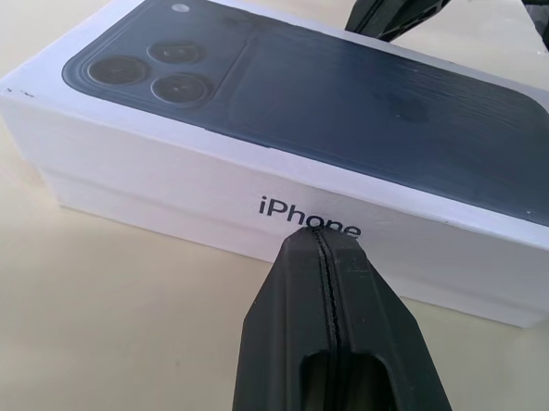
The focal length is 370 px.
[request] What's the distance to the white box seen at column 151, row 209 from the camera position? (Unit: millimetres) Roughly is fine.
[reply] 113 millimetres.
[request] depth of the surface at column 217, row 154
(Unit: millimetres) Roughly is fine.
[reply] That's 88 millimetres.
